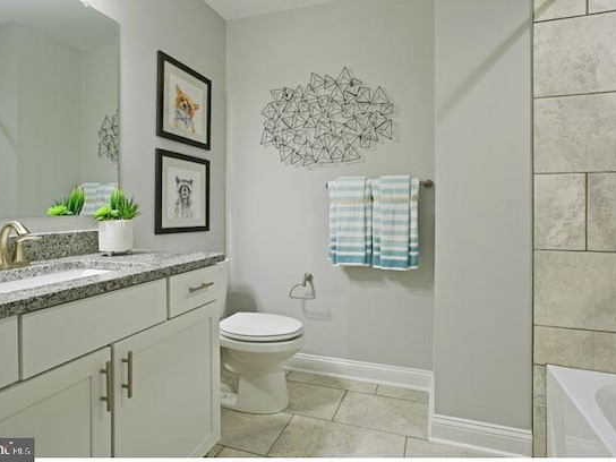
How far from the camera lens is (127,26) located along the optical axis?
1.87 meters

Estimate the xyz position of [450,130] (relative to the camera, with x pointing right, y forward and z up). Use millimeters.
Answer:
(669, 1673, 471)

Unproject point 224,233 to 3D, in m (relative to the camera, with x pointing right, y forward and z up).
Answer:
(-0.62, 2.74, -0.02)

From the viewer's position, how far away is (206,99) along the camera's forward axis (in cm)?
247

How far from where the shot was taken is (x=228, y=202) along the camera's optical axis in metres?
2.73

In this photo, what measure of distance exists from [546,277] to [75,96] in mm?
2226

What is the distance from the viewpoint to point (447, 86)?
1.68 metres

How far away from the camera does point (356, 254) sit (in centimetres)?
222

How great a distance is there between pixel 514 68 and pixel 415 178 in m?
0.76

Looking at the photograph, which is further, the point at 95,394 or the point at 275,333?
the point at 275,333

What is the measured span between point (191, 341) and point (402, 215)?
131cm

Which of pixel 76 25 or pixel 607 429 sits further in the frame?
pixel 76 25

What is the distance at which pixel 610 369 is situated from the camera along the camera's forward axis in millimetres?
1438

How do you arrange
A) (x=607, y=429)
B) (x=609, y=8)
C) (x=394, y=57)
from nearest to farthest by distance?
(x=607, y=429) < (x=609, y=8) < (x=394, y=57)

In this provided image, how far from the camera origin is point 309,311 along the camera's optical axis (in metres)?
2.52

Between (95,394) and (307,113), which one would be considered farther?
(307,113)

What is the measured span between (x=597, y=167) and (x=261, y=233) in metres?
1.97

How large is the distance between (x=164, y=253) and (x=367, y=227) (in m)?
1.16

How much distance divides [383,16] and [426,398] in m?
2.37

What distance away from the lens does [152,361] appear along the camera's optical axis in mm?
1264

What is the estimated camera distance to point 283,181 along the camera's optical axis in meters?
2.56

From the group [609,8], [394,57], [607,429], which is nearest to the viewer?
[607,429]

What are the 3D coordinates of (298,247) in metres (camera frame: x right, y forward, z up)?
(-0.06, 2.53, -0.11)
